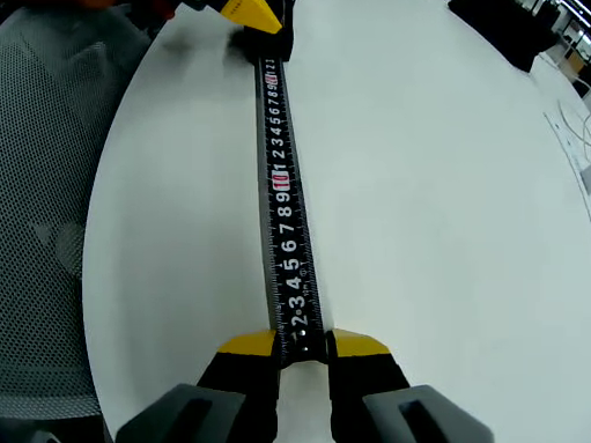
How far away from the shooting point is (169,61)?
0.684 feet

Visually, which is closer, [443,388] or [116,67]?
[443,388]

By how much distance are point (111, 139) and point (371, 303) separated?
0.827 ft

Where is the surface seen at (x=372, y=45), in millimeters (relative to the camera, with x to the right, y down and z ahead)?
(87, -197, 214)

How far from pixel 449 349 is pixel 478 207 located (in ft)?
0.350

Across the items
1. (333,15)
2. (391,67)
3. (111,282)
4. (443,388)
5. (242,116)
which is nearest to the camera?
(443,388)

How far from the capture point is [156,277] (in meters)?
0.135

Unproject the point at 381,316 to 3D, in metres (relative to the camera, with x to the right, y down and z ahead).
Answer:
(0.049, 0.055, 0.129)

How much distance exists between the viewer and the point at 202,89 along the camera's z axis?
0.187m

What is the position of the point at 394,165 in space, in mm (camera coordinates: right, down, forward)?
(70, -39, 161)

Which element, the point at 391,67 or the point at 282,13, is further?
the point at 391,67

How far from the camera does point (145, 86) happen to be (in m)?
0.195

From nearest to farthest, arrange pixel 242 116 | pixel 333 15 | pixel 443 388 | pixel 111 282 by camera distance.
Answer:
pixel 443 388, pixel 111 282, pixel 242 116, pixel 333 15

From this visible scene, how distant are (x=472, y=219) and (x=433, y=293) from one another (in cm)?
6.6

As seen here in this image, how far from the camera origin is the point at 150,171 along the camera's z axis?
16.0 centimetres

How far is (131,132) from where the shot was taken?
0.174 m

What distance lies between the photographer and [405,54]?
0.211m

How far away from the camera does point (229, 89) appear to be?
0.610 ft

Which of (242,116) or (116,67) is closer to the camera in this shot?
(242,116)

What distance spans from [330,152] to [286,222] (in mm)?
63

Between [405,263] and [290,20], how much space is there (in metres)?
0.210

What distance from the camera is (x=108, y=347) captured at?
117 millimetres

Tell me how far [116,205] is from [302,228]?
0.142 m
